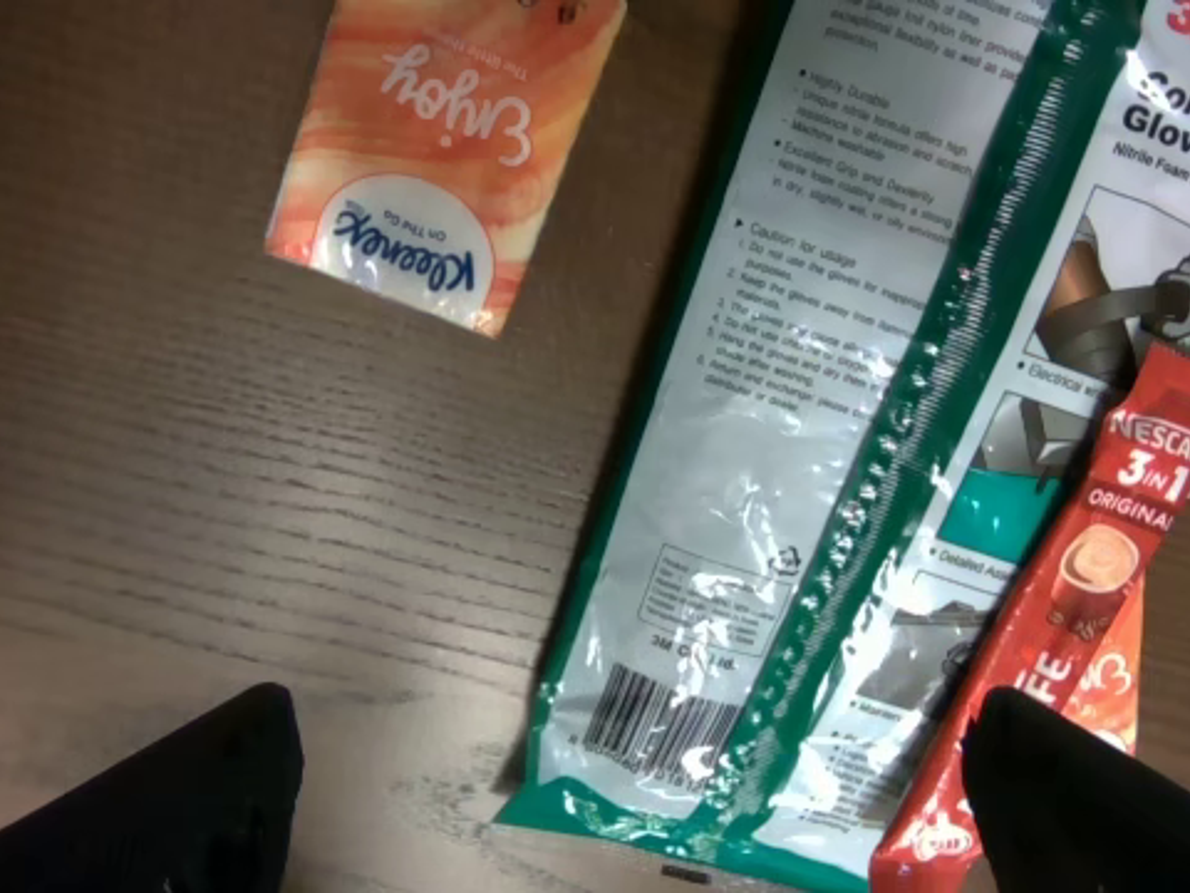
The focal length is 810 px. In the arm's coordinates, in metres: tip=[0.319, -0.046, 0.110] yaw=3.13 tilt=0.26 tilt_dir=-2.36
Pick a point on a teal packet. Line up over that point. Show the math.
Teal packet: pixel (826, 509)
Going straight down, the gripper lands at: (535, 451)
Gap right in the picture ≈ 0.068 m
Gap up in the picture ≈ -0.008 m
Picture right, in the arm's axes = (cos(yaw), sin(yaw)) = (cos(3.13), sin(3.13)) = (-1.000, 0.012)
Picture up, in the arm's axes = (-sin(yaw), cos(yaw)) = (-0.012, -1.000)
Move = gap right · picture right + gap up · picture up = 0.068 · (-1.000, 0.012) + (-0.008) · (-0.012, -1.000) = (-0.068, 0.009) m
Target = tip + move = (0.319, -0.046) + (-0.068, 0.009) = (0.251, -0.037) m
Length of the move = √((-0.068)² + 0.009²) = 0.069 m
Lined up before moving (within 0.02 m)? 0.069 ≥ 0.02, so no
